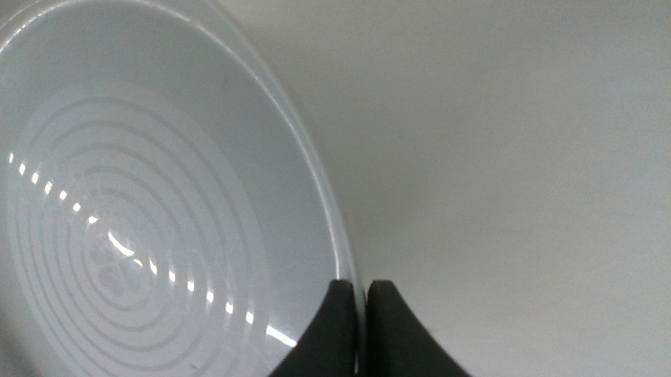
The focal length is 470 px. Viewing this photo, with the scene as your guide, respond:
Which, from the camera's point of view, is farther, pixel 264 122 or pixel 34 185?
pixel 34 185

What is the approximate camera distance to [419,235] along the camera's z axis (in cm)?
19.6

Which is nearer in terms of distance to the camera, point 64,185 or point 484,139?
point 64,185

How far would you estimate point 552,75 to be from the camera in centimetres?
17.6

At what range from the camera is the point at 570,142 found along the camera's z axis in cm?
17.6

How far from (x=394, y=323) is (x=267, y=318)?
54 millimetres

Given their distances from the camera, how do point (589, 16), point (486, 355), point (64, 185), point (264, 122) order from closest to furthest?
1. point (264, 122)
2. point (64, 185)
3. point (589, 16)
4. point (486, 355)

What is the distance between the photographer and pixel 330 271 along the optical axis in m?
0.132

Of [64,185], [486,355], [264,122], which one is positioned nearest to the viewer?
[264,122]

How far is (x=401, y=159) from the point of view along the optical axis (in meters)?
0.196

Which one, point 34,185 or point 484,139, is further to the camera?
point 484,139

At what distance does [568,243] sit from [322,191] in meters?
0.099

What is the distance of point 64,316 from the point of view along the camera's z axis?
0.533ft

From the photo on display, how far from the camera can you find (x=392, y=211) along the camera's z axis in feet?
0.653

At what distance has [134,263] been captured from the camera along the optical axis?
0.483ft

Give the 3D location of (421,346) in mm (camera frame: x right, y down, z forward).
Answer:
(17, 28, 84)

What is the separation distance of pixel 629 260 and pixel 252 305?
0.447 feet

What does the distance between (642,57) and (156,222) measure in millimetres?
173

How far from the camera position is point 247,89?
127mm

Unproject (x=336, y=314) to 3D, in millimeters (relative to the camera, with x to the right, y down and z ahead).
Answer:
(2, 25, 96)

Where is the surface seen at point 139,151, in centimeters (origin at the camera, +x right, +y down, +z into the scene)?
(-5.5, -1.2, 13.9)

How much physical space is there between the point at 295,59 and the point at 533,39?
0.313 feet
